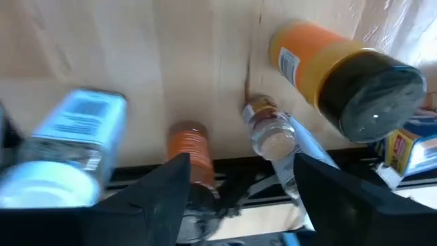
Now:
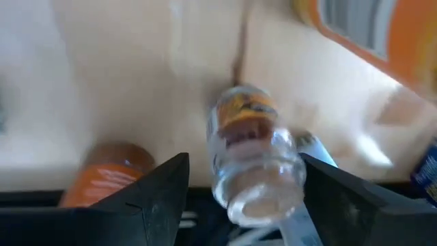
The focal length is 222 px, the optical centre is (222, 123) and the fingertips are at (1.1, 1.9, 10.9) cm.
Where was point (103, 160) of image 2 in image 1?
[181, 130]
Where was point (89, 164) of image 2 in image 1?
[174, 133]
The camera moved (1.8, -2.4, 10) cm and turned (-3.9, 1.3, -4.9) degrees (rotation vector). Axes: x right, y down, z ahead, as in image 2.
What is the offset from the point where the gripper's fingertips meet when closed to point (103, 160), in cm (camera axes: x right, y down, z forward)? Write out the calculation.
Same point in image 1: (181, 130)
Lens distortion: small
Corrected for the turn = (181, 130) rotated by (3.9, -1.3, 4.9) degrees = (176, 111)
Shift in x = 176 - 103 = 73 px
Pixels from centre = 176 - 222 = -46 px
Depth = (focal length * move right - pixels from centre * move ahead) / shift = (222 * 1.8 - (-46) * 10) / 73 = (399.6 - (-460)) / 73 = 859.6 / 73 = 11.8 cm
Right of the camera = (x - centre x) * depth / focal length = (103 - 222) * 11.8 / 222 = -6.3 cm
Down from the camera = (y - centre y) * depth / focal length = (160 - 123) * 11.8 / 222 = 2.0 cm
Offset = (right, down, depth) - fingertips = (-6.3, 2.0, 11.8) - (1.1, 1.9, 10.9) = (-7.4, 0.1, 0.9) cm
If I closed now, would that point be between the fingertips? no
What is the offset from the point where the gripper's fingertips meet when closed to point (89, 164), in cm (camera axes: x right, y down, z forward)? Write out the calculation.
Same point in image 1: (174, 133)
Lens distortion: small
Corrected for the turn = (174, 133) rotated by (3.9, -1.3, 4.9) degrees = (169, 114)
Shift in x = 169 - 89 = 80 px
Pixels from centre = 169 - 222 = -53 px
Depth = (focal length * move right - pixels from centre * move ahead) / shift = (222 * 1.8 - (-53) * 10) / 80 = (399.6 - (-530)) / 80 = 929.6 / 80 = 11.6 cm
Right of the camera = (x - centre x) * depth / focal length = (89 - 222) * 11.6 / 222 = -6.9 cm
Down from the camera = (y - centre y) * depth / focal length = (164 - 123) * 11.6 / 222 = 2.1 cm
Offset = (right, down, depth) - fingertips = (-6.9, 2.1, 11.6) - (1.1, 1.9, 10.9) = (-8.0, 0.2, 0.7) cm
If I closed now, would that point be between the fingertips? no
